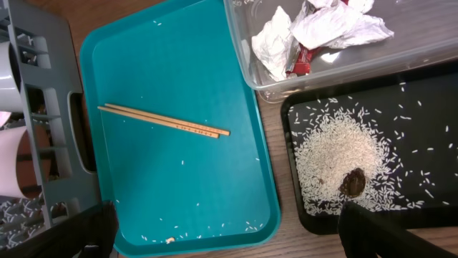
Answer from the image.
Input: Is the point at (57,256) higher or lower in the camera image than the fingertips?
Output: Lower.
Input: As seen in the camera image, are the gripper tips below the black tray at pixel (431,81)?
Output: Yes.
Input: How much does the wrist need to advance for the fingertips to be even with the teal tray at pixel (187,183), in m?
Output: 0.241 meters.
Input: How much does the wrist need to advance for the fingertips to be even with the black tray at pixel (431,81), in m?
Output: 0.229 meters.
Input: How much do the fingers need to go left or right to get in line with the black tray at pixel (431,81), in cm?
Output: 26.6 centimeters right.
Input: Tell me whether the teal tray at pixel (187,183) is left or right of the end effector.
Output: Left.
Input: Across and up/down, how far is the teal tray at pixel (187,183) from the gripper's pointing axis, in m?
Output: 0.068 meters left, then 0.172 meters down.
